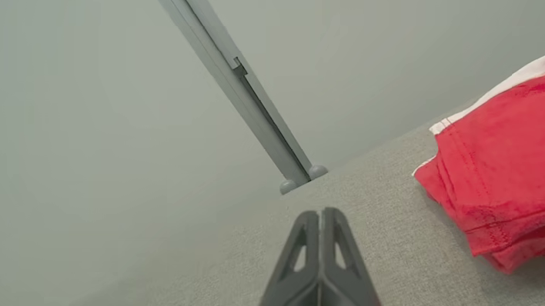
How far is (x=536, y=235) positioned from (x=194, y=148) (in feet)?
2.269

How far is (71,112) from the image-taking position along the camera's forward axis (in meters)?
0.788

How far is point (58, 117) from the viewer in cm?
79.5

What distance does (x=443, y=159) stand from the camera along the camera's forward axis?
0.854ft

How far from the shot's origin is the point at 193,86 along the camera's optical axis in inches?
29.38

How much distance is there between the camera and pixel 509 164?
8.26 inches

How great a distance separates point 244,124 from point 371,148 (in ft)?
0.856

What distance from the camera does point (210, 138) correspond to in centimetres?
78.8

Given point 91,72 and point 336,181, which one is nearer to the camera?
point 336,181

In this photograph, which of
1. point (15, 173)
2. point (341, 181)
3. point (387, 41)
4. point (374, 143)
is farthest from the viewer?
point (15, 173)

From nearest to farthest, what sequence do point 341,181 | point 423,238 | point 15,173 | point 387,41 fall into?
point 423,238
point 341,181
point 387,41
point 15,173

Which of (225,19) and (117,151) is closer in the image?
(225,19)

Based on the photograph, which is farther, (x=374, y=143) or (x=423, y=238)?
(x=374, y=143)

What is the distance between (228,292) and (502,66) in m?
0.640

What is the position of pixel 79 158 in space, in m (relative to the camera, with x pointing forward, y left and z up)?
(0.831, 0.395, -0.014)

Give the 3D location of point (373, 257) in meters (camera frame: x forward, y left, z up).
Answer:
(0.273, -0.076, -0.078)

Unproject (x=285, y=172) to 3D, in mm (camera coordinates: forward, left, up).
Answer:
(816, -30, -42)

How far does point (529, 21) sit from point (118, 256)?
998mm

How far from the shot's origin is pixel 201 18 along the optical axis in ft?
2.287

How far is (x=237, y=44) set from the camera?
707mm

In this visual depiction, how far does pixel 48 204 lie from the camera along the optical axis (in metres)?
0.885

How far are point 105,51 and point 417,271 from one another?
68.3cm

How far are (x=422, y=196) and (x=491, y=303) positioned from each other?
123 mm
